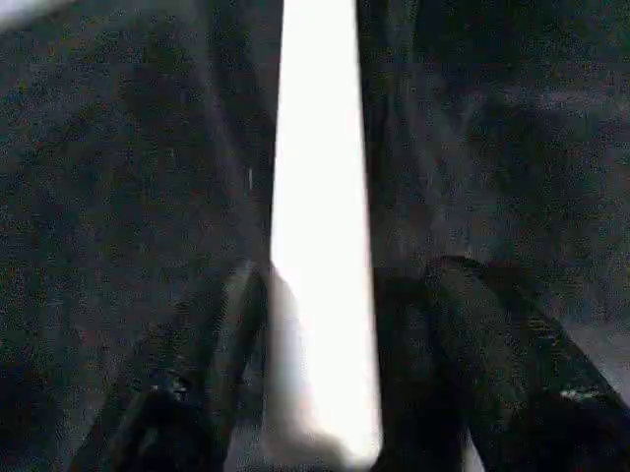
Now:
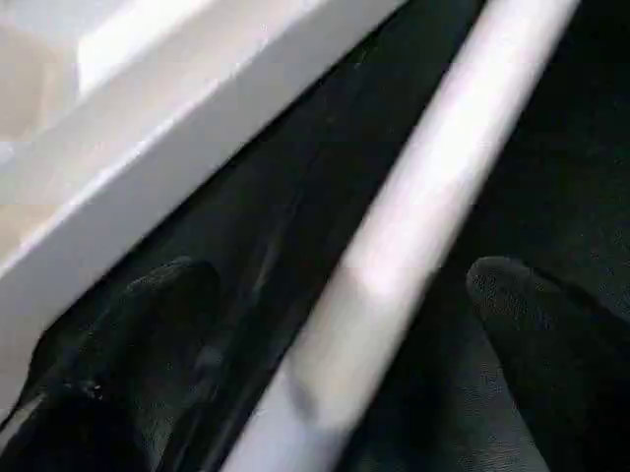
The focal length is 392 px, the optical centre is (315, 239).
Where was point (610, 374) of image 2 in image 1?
on the gripper
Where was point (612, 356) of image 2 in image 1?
on the gripper
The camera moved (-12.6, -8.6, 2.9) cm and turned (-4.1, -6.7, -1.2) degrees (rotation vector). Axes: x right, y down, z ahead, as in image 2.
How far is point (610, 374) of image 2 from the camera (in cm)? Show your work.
Match in image 1: it moves with the camera, so can't triangulate
Depth ~ 6.0 cm
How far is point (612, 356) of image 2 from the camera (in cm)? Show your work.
Match in image 1: it moves with the camera, so can't triangulate
Depth ~ 6.0 cm
